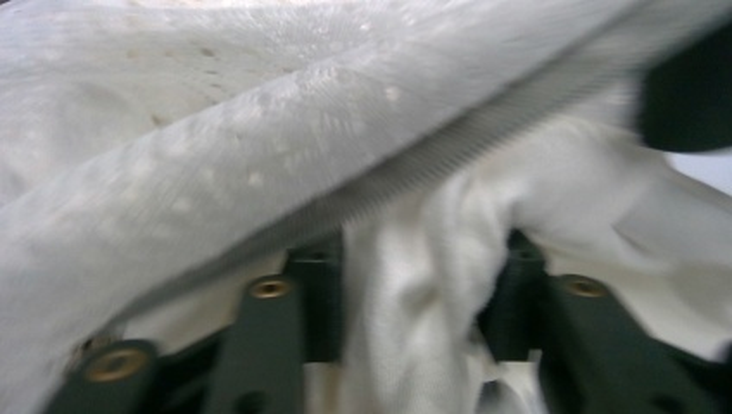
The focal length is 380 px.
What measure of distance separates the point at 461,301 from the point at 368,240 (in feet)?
0.086

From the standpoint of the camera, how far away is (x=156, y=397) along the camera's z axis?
0.057 metres

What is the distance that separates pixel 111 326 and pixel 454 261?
0.315 feet

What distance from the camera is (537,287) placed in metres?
0.076

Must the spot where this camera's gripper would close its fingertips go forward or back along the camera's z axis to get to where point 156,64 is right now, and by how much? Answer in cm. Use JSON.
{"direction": "forward", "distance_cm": 4.8}

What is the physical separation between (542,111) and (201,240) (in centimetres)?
9.9

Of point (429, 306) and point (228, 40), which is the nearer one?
point (429, 306)

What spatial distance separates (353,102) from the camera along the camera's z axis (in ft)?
0.321

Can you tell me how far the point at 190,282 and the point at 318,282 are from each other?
45mm

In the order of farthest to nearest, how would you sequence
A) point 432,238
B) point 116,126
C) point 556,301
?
1. point 116,126
2. point 432,238
3. point 556,301

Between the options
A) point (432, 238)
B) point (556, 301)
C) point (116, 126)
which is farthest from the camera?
point (116, 126)

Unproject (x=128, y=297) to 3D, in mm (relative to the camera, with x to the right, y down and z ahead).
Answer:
(-66, 25, 103)

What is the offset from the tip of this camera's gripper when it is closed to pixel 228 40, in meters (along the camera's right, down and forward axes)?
(-0.069, -0.079, 0.046)

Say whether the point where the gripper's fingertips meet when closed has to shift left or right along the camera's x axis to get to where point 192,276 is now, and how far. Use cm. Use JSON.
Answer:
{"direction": "left", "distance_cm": 5.8}

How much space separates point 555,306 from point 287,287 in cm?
5.0

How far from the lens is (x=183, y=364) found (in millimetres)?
62

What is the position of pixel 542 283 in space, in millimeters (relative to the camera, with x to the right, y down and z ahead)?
(35, 15, 74)

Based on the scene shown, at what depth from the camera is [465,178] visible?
3.72 inches

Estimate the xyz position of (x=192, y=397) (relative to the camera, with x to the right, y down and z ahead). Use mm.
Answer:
(-28, 31, 60)

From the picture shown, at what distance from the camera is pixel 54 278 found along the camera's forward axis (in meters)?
0.095

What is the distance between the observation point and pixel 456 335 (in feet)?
0.268

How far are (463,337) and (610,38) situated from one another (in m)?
0.087

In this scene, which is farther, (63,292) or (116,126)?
(116,126)

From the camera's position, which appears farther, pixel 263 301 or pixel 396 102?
pixel 396 102

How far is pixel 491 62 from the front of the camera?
95 millimetres

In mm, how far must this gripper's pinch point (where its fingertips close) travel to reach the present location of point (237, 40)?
112

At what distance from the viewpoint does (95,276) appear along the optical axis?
0.098 m
